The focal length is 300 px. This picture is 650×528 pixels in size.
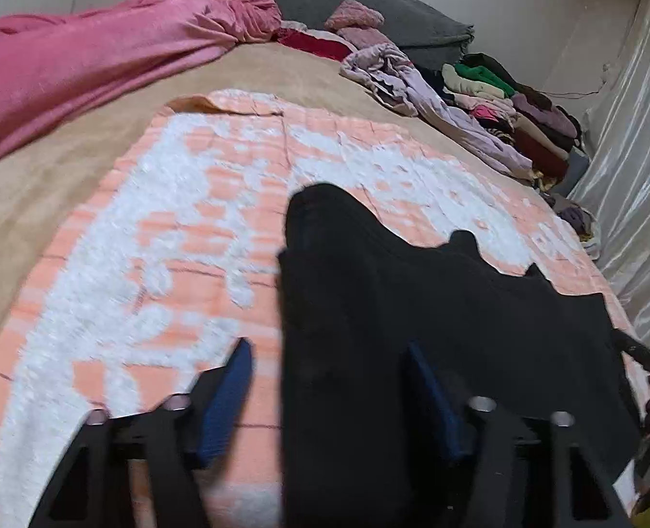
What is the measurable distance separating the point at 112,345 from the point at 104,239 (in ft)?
0.228

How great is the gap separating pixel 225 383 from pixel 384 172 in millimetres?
304

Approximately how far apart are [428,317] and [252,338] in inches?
3.62

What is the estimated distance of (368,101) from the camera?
25.65 inches

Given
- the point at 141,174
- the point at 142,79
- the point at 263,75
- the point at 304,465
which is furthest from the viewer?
the point at 263,75

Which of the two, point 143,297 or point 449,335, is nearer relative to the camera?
point 143,297

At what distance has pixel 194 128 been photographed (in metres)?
0.267

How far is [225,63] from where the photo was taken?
21.80 inches

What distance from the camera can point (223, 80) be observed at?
1.457 feet

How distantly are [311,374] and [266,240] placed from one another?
0.098m

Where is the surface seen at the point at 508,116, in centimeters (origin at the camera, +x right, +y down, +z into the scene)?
(103.1, -84.2, 128.4)

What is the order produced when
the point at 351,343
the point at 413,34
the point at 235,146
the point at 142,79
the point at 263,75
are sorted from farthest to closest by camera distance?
1. the point at 413,34
2. the point at 263,75
3. the point at 142,79
4. the point at 235,146
5. the point at 351,343

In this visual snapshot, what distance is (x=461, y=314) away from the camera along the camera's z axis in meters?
0.163

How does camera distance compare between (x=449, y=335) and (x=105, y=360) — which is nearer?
(x=105, y=360)

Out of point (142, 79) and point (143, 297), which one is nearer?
point (143, 297)

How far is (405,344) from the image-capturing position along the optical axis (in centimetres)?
12.9

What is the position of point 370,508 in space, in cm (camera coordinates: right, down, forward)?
(1.5, 8.5, 7.6)

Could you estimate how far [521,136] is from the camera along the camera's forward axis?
4.333ft

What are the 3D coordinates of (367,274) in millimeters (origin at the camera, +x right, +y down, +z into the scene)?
(21, 5, 143)

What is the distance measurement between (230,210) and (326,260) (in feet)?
0.297

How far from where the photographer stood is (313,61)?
2.940 feet

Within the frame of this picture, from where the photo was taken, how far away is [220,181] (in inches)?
8.48

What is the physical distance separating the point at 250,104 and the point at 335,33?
1360 millimetres
